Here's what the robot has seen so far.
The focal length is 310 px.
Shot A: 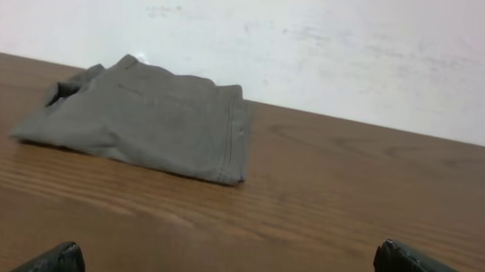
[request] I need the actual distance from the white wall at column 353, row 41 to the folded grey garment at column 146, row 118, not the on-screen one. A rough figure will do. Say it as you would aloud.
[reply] three hundred seventy-five millimetres
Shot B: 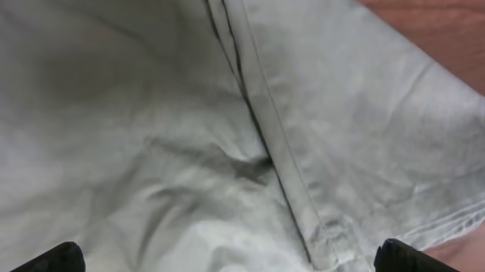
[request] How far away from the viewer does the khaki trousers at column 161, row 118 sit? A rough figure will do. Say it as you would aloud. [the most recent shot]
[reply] one hundred eighty-nine millimetres
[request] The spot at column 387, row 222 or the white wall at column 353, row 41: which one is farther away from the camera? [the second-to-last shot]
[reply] the white wall at column 353, row 41
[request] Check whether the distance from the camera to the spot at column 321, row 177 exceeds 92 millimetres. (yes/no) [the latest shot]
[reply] yes
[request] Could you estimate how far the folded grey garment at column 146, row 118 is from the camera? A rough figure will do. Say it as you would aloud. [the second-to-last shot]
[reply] four hundred twenty-three millimetres
